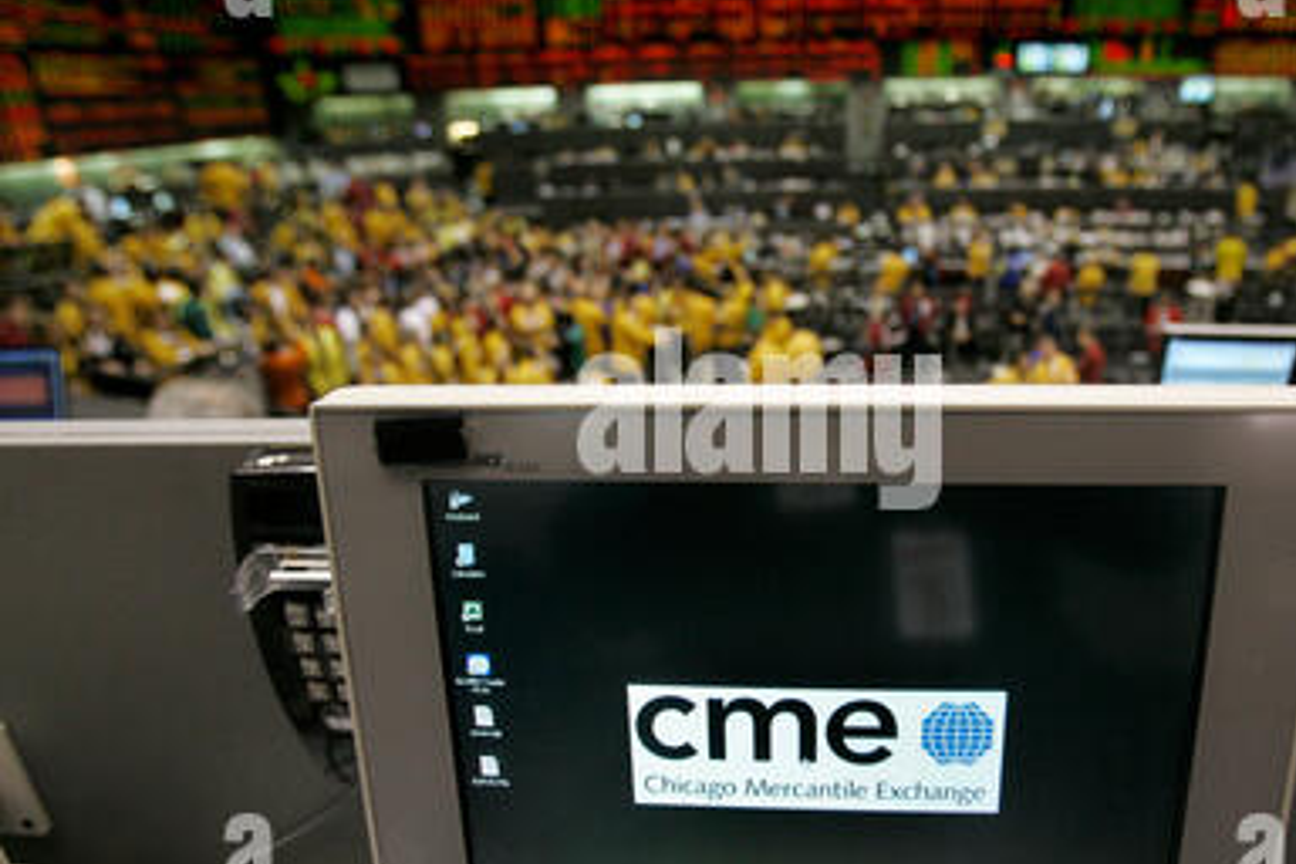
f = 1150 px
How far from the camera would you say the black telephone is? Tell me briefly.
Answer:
About 0.586 m.
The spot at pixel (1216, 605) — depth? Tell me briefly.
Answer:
The spot at pixel (1216, 605) sits about 0.472 m away.
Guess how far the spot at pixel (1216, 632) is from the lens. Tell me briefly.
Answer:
0.477 m.
